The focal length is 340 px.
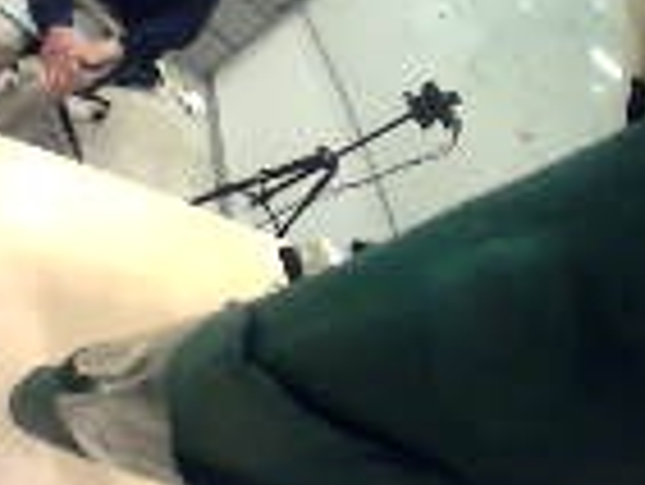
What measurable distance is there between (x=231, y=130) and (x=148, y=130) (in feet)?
1.689

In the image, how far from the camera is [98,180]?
447mm

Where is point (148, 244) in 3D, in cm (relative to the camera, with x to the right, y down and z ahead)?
(-27.1, 0.2, 49.3)

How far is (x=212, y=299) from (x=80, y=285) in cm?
24.8

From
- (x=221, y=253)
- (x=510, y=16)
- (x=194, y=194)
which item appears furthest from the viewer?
(x=194, y=194)

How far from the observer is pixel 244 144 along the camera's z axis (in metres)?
1.852

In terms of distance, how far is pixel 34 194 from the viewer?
1.124 feet

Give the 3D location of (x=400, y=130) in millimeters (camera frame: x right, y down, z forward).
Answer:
(336, -465, 1426)

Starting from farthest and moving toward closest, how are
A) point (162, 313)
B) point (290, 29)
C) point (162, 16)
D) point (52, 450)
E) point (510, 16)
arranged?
point (290, 29) → point (510, 16) → point (162, 16) → point (162, 313) → point (52, 450)

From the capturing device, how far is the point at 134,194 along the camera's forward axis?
19.82 inches

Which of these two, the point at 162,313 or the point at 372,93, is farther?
the point at 372,93

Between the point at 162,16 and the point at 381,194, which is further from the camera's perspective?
the point at 381,194

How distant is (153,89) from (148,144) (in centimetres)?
44.8

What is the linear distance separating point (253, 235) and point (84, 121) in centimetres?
107.3

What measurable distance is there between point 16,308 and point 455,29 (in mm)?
1784

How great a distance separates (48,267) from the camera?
0.331 m

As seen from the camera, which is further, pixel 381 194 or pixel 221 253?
pixel 381 194

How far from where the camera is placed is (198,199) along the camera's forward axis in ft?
3.605

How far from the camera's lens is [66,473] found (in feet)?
0.835

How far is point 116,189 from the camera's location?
474mm

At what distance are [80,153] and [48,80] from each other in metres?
0.587

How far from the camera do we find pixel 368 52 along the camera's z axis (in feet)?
5.203

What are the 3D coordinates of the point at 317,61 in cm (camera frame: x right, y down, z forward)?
(1.0, -96.4, 173.5)
